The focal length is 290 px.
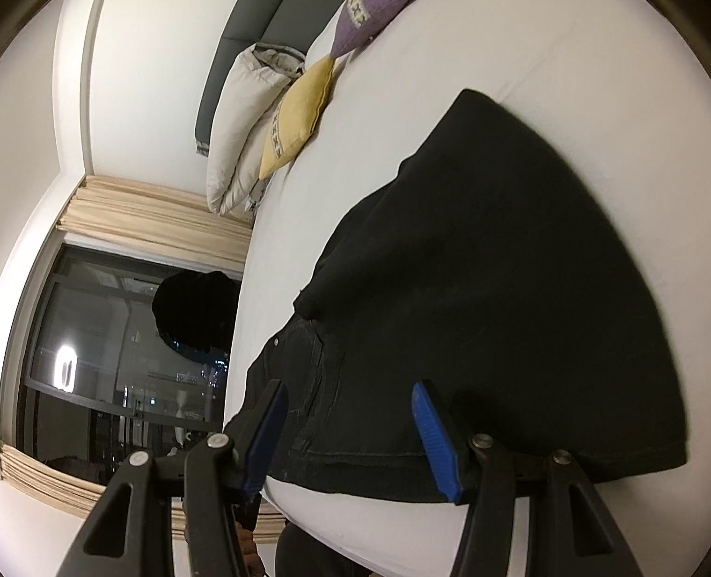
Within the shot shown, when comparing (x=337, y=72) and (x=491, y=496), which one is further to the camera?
(x=337, y=72)

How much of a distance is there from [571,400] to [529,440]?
2.6 centimetres

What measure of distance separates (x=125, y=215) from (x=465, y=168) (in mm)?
2844

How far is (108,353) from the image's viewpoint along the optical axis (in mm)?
1900

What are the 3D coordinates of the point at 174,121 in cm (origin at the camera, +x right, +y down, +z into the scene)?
(-154.1, -148.3, 181.1)

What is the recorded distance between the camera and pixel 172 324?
1671 mm

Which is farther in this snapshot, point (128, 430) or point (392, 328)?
point (128, 430)

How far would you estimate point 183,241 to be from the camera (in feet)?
6.860

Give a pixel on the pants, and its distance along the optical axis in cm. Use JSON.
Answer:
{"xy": [488, 291], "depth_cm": 13.8}

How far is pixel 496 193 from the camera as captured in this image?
0.146 meters

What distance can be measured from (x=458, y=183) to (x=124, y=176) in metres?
3.264

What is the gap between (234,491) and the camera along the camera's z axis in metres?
0.057

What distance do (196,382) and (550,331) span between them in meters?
2.794

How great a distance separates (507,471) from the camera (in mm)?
57

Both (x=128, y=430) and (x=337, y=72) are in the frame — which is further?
(x=128, y=430)

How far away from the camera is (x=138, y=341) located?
211.3 cm

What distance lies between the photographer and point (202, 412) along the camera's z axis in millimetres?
2189

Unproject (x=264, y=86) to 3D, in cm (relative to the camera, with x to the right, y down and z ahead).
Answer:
(-50.0, -115.0, 126.4)
